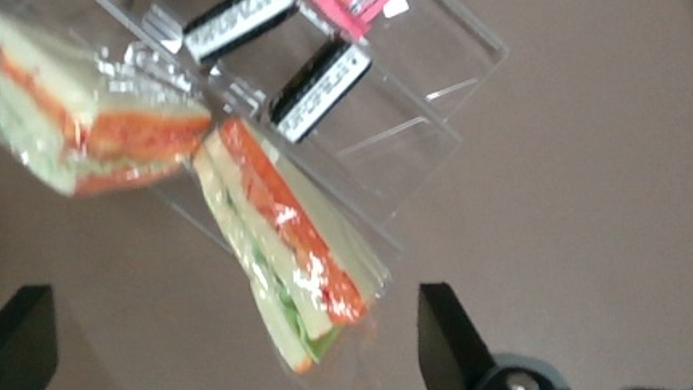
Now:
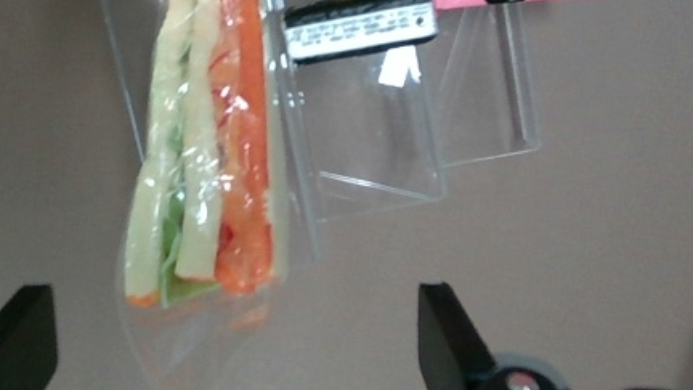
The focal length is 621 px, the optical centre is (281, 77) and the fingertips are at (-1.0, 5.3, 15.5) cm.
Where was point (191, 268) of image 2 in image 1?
[317, 329]
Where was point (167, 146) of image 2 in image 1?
[257, 263]
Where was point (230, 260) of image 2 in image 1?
[336, 308]
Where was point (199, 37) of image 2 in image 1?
[228, 180]
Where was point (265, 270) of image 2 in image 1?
[359, 300]
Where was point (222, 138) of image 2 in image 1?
[284, 238]
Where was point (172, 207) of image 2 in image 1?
[283, 301]
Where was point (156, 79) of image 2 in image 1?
[220, 223]
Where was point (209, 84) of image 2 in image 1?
[254, 209]
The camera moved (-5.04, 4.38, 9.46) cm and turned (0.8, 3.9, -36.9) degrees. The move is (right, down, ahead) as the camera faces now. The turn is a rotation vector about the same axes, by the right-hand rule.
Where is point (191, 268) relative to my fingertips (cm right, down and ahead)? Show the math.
Match in image 1: (317, 329)
Lens distortion: small
With the camera's turn undone = (317, 329) rotated by (-0.8, -3.9, 36.9) degrees = (114, 298)
Disparity in x = 114 - 191 = -77 px
Pixels from centre = 114 - 281 = -167 px
Depth = (focal length * move right - pixels from centre * move ahead) / disparity = (621 * (-5.04) - (-167) * 9.46) / (-77) = (-3129.84 - (-1579.82)) / (-77) = -1550.02 / (-77) = 20.1 cm
Right of the camera = (x - centre x) * depth / focal length = (191 - 281) * 20.1 / 621 = -2.9 cm
Down from the camera = (y - centre y) * depth / focal length = (268 - 77) * 20.1 / 621 = 6.2 cm
From the fingertips = (right, down, depth) - fingertips = (-2.9, 6.2, 20.1) - (-1.0, 5.3, 15.5) = (-1.9, 0.9, 4.6) cm
Would the fingertips close on that exact spot? no
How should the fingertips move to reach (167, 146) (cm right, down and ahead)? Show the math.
Match in image 1: (257, 263)
Lens distortion: small
With the camera's turn undone = (257, 263) rotated by (-0.8, -3.9, 36.9) degrees = (106, 208)
Disparity in y = 208 - 146 = 62 px
Pixels from centre = 208 - 77 = 131 px
Depth = (focal length * move down - pixels from centre * move ahead) / disparity = (621 * 4.38 - 131 * 9.46) / 62 = (2719.98 - 1239.26) / 62 = 1480.72 / 62 = 23.9 cm
Right of the camera = (x - centre x) * depth / focal length = (167 - 281) * 23.9 / 621 = -4.4 cm
Down from the camera = (y - centre y) * depth / focal length = (146 - 77) * 23.9 / 621 = 2.7 cm
From the fingertips = (right, down, depth) - fingertips = (-4.4, 2.7, 23.9) - (-1.0, 5.3, 15.5) = (-3.4, -2.6, 8.4) cm
Would the fingertips close on that exact spot? no
